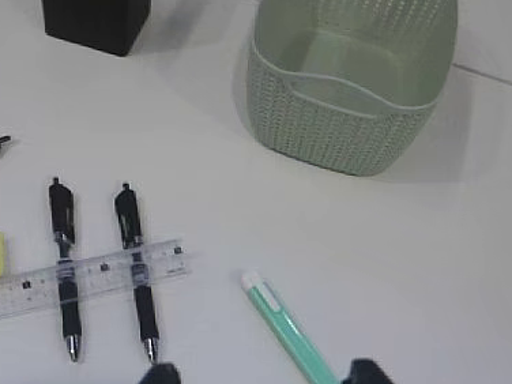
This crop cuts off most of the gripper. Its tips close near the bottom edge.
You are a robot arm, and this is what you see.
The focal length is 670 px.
Input: Does the TCP fall short of the mint-green pen near (297, 345) after 0.7 metres along its heading?
Output: Nope.
Input: The mint-green pen near (297, 345) right of the gripper?
Output: Yep.
